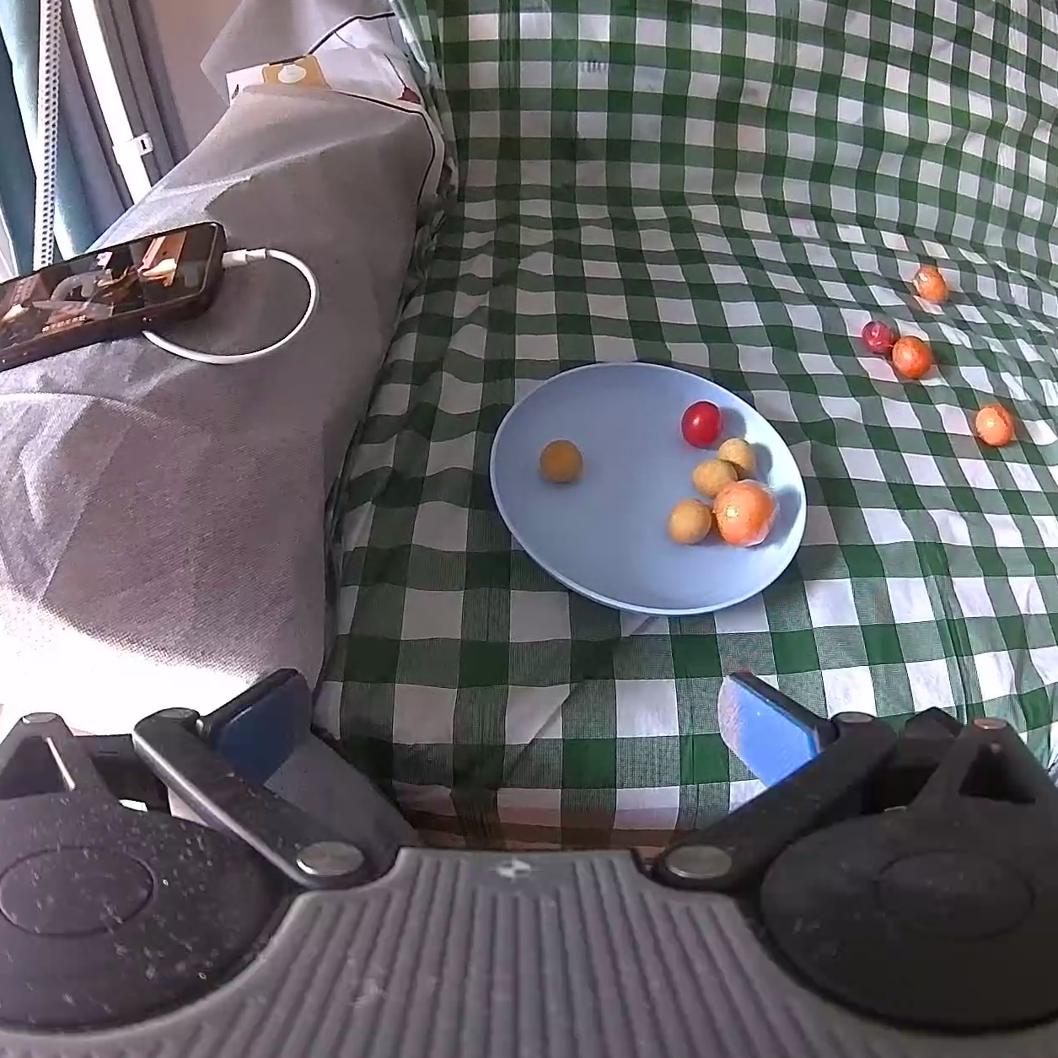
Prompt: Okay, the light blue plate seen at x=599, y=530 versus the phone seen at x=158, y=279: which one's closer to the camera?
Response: phone

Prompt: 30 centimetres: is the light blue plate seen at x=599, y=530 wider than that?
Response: No

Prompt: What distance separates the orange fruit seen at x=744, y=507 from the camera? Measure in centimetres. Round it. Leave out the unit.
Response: 34

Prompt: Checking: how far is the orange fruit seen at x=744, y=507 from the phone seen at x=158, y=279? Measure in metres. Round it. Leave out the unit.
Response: 0.34

